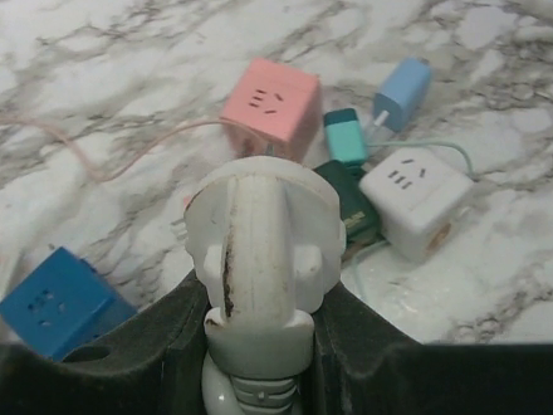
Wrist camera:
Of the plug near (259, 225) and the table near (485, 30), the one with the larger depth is the table.
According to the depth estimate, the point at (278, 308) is 9cm from the camera.
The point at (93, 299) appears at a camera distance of 33cm.
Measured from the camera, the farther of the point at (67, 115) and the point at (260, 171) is the point at (67, 115).
